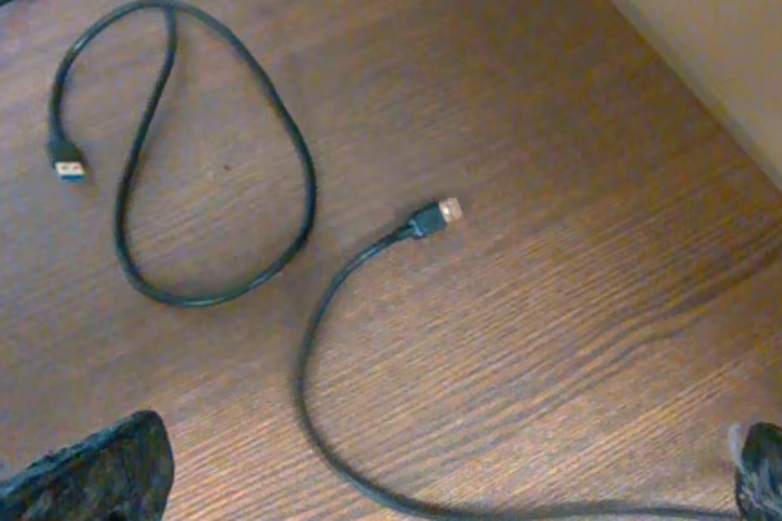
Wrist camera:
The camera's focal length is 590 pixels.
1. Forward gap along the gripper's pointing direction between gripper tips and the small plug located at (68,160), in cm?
26.5 centimetres
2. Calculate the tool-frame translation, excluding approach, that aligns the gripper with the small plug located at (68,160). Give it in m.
0.237 metres to the left, 0.035 metres down
